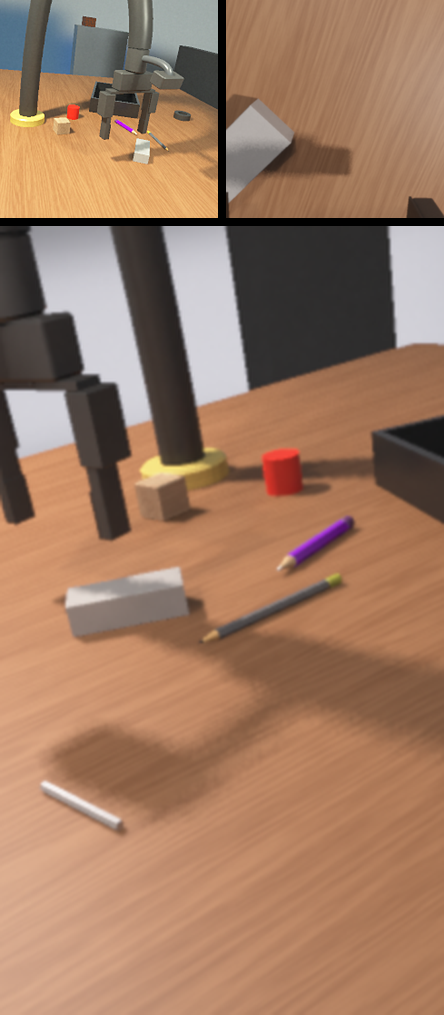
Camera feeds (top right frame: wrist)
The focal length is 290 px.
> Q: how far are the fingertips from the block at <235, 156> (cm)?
~6.5 centimetres
